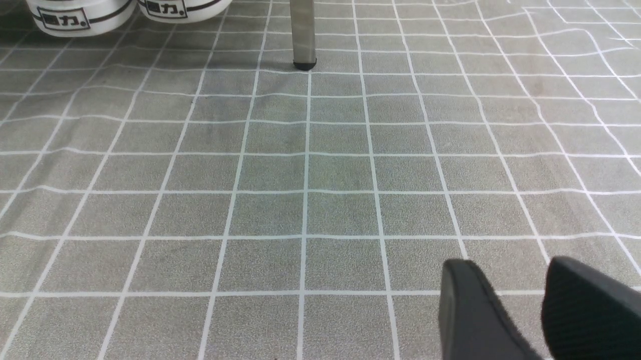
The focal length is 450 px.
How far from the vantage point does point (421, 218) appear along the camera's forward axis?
11.70 inches

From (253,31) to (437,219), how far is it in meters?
0.302

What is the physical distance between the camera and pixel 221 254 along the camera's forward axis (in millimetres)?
274

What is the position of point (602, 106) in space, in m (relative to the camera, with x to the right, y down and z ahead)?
(0.243, -0.067, 0.393)

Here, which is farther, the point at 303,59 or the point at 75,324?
the point at 303,59

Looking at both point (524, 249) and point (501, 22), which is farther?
point (501, 22)

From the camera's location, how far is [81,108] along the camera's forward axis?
0.380 metres

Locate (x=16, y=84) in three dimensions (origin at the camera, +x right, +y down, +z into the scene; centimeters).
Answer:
(-27.0, -8.8, 40.4)

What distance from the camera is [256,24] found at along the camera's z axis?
19.47 inches

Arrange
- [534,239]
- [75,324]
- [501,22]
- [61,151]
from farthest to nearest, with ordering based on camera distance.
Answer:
[501,22] > [61,151] > [534,239] > [75,324]

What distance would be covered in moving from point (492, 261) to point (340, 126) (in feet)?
0.520

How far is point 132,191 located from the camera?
0.313m

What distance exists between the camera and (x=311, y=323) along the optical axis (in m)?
0.243

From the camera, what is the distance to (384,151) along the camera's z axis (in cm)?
34.6

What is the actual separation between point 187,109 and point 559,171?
295 millimetres

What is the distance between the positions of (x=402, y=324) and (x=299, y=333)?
0.055 metres

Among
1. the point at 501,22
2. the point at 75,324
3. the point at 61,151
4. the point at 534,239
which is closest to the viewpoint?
the point at 75,324

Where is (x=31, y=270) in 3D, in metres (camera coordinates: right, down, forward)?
(-0.169, 0.051, 0.266)

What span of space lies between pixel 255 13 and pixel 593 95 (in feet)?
1.156

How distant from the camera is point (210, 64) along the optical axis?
435mm

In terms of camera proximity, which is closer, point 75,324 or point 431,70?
point 75,324

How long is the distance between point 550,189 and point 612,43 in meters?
0.266

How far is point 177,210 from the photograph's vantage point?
30.0cm
